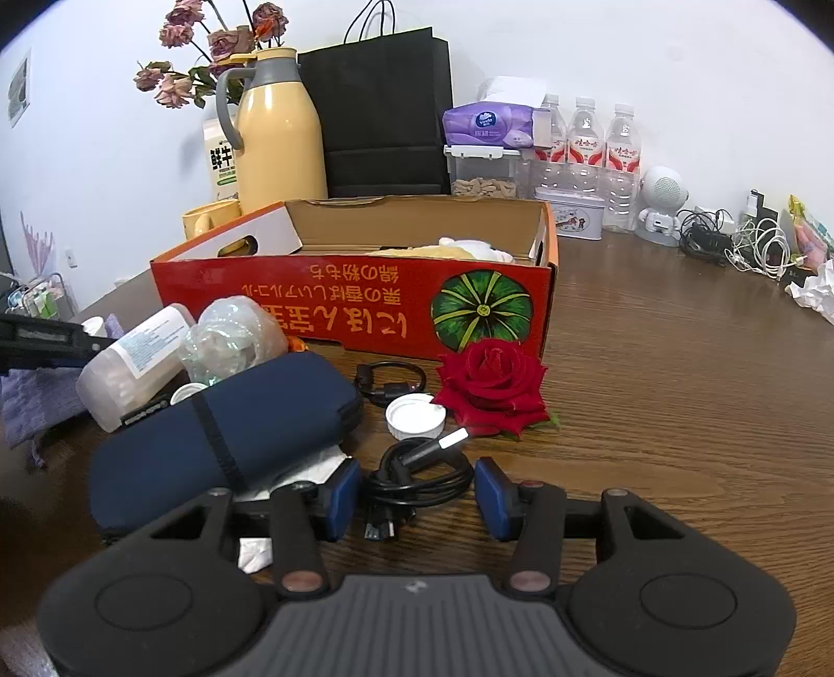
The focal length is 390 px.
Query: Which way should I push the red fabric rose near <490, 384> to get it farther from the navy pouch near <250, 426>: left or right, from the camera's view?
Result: right
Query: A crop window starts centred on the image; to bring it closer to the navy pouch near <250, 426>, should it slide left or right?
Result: left
